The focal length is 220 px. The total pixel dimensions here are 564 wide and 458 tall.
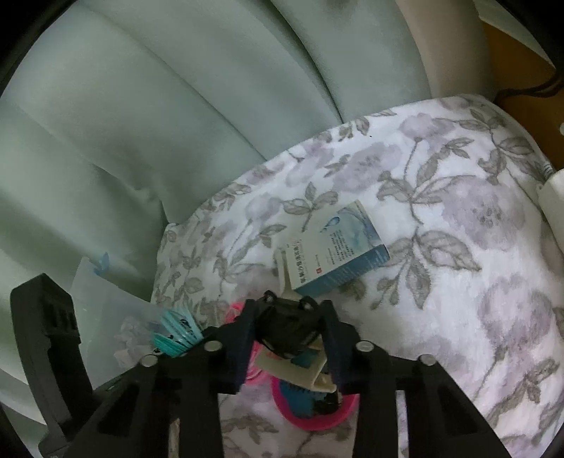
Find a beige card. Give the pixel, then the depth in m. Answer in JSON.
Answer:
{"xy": [300, 373], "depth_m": 0.111}

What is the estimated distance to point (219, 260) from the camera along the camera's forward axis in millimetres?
270

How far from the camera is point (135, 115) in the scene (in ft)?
0.619

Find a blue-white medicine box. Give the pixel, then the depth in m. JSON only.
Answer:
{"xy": [335, 254], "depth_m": 0.140}

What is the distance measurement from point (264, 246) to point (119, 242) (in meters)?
0.355

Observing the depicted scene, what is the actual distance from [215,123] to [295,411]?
32.1cm

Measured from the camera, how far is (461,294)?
0.098 meters

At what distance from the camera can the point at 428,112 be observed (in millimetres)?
165

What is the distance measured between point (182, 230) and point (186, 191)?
0.102m

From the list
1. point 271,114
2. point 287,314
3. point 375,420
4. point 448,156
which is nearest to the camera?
point 375,420

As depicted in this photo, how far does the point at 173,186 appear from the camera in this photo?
1.055 ft

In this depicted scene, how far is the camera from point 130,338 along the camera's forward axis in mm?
195

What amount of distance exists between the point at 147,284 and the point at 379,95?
0.560 m

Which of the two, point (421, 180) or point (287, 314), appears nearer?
point (287, 314)

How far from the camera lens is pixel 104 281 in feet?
0.617

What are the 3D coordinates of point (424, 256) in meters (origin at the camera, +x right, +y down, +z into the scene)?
(0.093, 0.006, 0.125)

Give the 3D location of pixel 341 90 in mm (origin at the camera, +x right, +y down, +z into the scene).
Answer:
(59, -167, 180)

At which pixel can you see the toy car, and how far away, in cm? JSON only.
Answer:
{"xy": [286, 328], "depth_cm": 10.8}

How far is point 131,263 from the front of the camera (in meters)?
0.396

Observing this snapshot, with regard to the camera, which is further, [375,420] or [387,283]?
[387,283]
